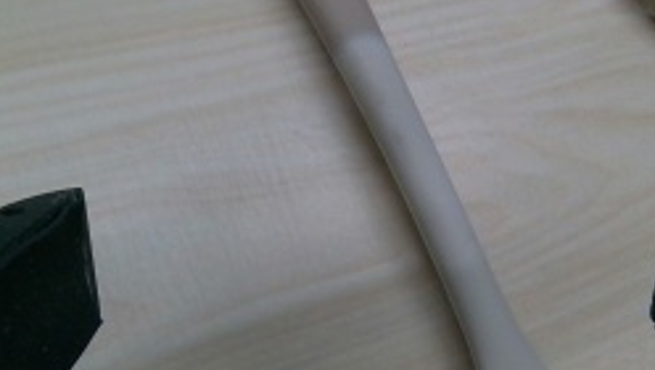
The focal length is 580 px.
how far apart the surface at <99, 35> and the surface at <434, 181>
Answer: 11.1 centimeters.
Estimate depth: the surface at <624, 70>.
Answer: 19.0 centimeters.
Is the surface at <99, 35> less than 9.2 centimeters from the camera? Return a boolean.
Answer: False
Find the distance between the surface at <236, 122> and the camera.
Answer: 17.1 centimeters.
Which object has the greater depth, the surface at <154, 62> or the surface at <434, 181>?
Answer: The surface at <154, 62>.
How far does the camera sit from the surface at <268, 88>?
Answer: 17.6 centimeters.
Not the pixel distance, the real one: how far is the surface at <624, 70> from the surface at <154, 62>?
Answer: 15.2 centimeters.
